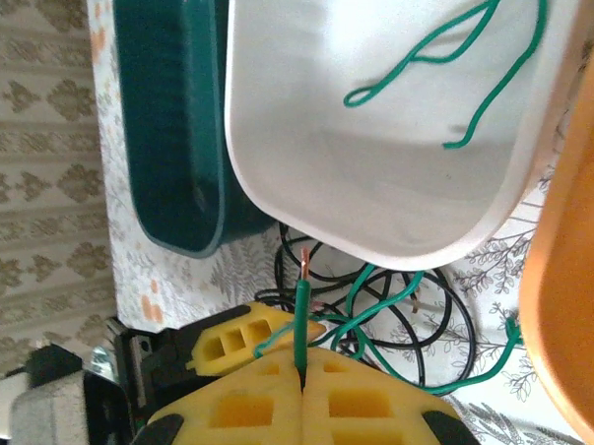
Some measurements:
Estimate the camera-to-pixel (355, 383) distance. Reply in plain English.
The distance from the camera to pixel (355, 383) is 7.2 cm.
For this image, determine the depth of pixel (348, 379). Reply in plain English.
The range from the camera to pixel (348, 379) is 7.4 cm.
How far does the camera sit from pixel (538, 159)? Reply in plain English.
The z-distance from the camera to pixel (538, 159) is 11.0 cm.
